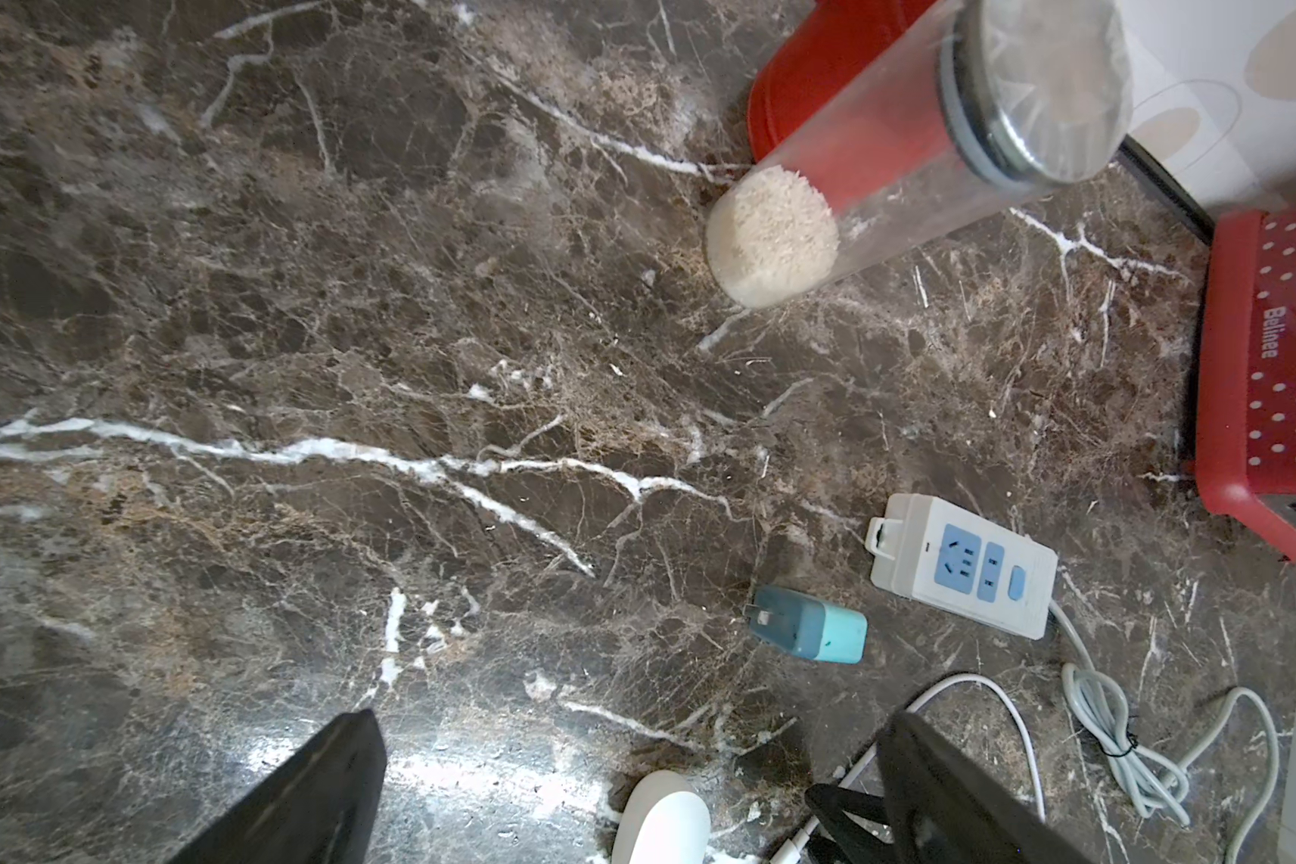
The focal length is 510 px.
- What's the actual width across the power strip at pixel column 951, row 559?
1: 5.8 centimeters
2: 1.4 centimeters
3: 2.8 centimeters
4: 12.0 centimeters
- 1
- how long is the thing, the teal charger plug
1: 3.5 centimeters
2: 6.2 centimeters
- 2
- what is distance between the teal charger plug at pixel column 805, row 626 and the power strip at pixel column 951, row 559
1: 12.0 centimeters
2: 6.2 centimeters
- 1
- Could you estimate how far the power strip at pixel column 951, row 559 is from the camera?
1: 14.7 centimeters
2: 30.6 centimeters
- 2
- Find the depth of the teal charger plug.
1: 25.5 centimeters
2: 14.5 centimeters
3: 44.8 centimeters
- 1
